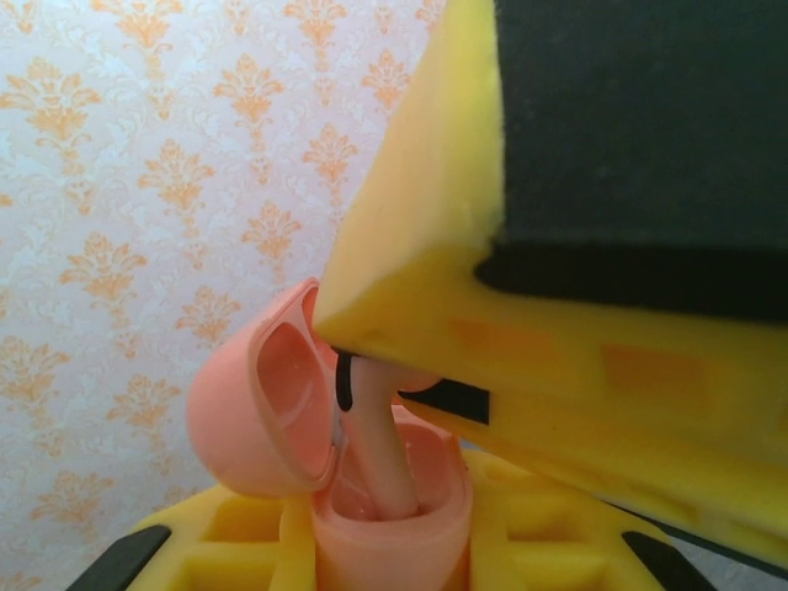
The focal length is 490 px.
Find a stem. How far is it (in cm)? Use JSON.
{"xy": [376, 450], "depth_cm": 6.3}
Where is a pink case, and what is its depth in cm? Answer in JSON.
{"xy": [394, 549], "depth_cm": 5.5}
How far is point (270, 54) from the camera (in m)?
0.406
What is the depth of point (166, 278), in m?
0.406
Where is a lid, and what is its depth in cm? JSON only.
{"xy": [265, 406], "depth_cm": 5.5}
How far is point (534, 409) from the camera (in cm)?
6.3
